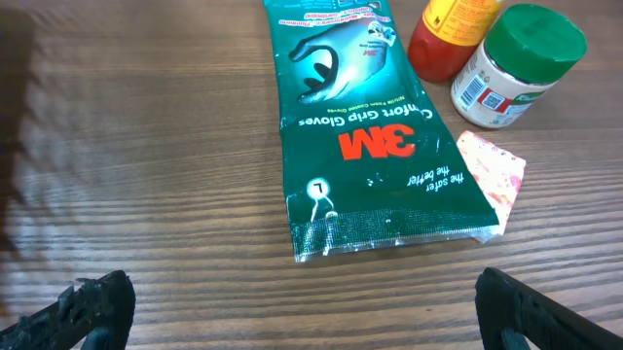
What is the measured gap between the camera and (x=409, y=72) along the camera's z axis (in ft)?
0.928

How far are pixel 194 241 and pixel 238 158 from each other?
2.82 inches

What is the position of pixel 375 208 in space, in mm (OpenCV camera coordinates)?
(42, 22, 215)

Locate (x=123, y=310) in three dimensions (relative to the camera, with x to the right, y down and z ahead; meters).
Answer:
(-0.054, 0.039, 0.090)

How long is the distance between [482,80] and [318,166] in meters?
0.163

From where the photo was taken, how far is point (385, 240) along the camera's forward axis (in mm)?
211

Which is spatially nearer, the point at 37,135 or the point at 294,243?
the point at 294,243

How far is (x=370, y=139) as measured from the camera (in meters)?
0.239

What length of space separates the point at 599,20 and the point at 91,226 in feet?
1.980

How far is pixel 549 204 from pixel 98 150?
369 mm

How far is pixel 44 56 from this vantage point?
0.280 meters

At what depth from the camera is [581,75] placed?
35.0cm

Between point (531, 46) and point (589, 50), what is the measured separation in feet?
0.750

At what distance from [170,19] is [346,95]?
0.202m

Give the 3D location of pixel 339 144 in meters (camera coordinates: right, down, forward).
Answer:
(0.020, -0.024, 0.238)

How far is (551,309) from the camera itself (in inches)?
2.70

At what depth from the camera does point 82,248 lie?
0.208 m

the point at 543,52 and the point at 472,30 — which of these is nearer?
the point at 543,52

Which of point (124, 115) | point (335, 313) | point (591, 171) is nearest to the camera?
point (335, 313)

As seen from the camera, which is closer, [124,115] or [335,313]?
[335,313]

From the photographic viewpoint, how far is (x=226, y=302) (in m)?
0.202

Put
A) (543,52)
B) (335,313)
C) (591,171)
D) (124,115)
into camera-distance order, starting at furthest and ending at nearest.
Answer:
(591,171) > (124,115) > (543,52) > (335,313)

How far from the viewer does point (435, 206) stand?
217mm
